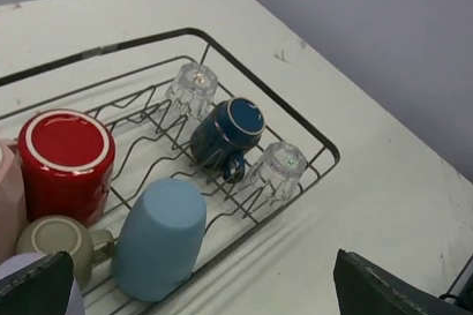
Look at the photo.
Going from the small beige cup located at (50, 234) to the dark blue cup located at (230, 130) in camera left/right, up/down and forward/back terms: 15 centimetres to the right, 11 centimetres up and 12 centimetres forward.
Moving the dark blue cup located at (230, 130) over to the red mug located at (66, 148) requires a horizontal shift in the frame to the left.
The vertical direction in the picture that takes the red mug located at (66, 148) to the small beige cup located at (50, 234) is down.
